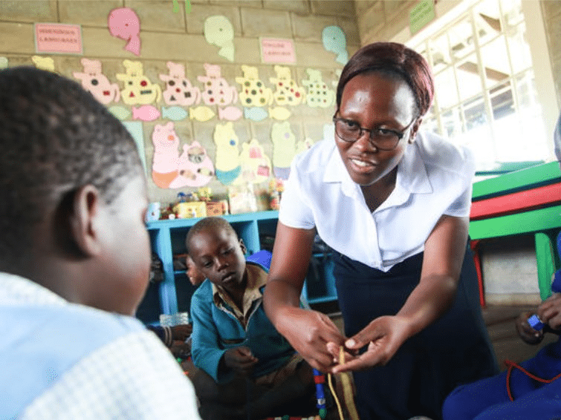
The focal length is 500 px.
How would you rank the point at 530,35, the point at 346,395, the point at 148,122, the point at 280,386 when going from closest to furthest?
the point at 346,395
the point at 280,386
the point at 530,35
the point at 148,122

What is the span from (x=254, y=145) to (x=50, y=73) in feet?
14.4

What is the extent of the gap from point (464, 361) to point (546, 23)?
2698 millimetres

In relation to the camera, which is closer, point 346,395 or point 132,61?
point 346,395

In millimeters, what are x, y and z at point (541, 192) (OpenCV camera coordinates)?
(1286, -86, 2431)

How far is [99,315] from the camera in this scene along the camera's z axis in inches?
18.7

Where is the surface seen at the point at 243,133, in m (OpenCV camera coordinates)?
(-0.36, -0.75, 4.89)

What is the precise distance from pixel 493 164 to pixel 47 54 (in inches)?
151

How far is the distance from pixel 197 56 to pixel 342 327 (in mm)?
2924

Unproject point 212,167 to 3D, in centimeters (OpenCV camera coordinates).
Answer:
(-65, -41, 475)

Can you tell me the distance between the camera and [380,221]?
56.3 inches

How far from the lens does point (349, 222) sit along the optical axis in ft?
4.84

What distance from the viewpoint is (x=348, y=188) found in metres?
1.40

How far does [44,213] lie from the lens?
50 centimetres

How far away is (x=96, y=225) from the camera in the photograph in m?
0.53

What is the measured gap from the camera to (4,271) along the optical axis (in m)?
0.51

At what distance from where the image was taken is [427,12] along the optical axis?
4379 millimetres

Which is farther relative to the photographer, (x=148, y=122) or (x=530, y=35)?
(x=148, y=122)

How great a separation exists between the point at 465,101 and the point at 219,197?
2.38 m

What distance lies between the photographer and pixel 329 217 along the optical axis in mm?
1445

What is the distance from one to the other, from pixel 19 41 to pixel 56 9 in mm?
445

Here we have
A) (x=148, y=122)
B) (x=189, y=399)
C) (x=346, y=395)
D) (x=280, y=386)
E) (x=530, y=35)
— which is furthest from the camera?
(x=148, y=122)

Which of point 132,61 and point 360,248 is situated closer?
point 360,248
